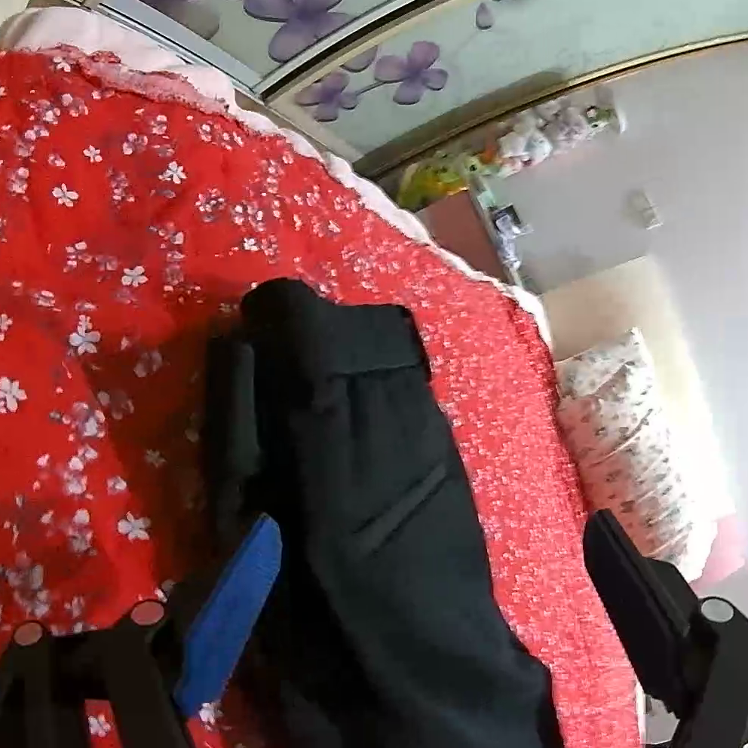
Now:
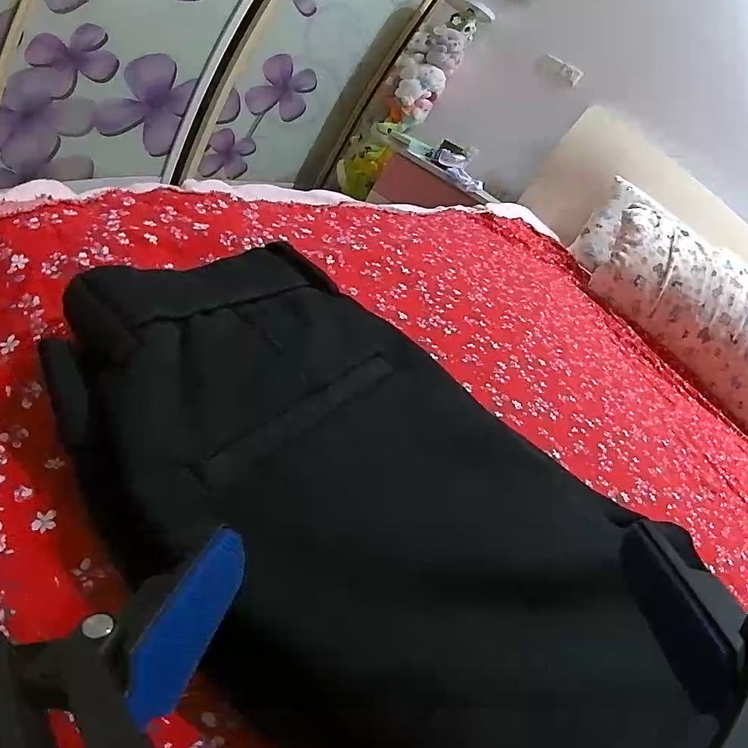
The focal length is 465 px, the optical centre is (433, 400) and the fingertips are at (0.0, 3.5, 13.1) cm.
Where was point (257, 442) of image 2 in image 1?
[380, 528]
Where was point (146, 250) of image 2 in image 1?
[289, 235]
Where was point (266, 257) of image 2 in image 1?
[397, 318]
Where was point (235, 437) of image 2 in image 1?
[371, 518]
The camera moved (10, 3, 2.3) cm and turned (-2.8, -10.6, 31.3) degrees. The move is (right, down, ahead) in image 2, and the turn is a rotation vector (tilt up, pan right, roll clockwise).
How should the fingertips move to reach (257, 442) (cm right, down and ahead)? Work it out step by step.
In image 1: (380, 528)
Lens distortion: small
With the camera's turn undone = (380, 528) rotated by (2.8, 10.6, -31.3) degrees = (530, 492)
Parallax in x = 530 - 257 = 273 px
Pixels from centre = 530 - 433 = 97 px
Depth = (focal length × move right - pixels from centre × move ahead) / parallax = (465 × 10 - 97 × 2.3) / 273 = (4650 - 223.1) / 273 = 4426.9 / 273 = 16.2 cm
Right of the camera ≈ -6.5 cm
Down from the camera ≈ 1.5 cm
From the fingertips = (right, down, depth) - fingertips = (-6.5, 1.5, 16.2) - (0.0, 3.5, 13.1) = (-6.5, -2.0, 3.1) cm
Between the fingers? no
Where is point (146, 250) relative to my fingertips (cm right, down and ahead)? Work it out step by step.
In image 1: (289, 235)
Lens distortion: too large to triangulate
Depth by eye ≈ 24.2 cm
Right of the camera ≈ -18.1 cm
Down from the camera ≈ -9.5 cm
From the fingertips = (right, down, depth) - fingertips = (-18.1, -9.5, 24.2) - (0.0, 3.5, 13.1) = (-18.1, -13.0, 11.1) cm
Between the fingers? no
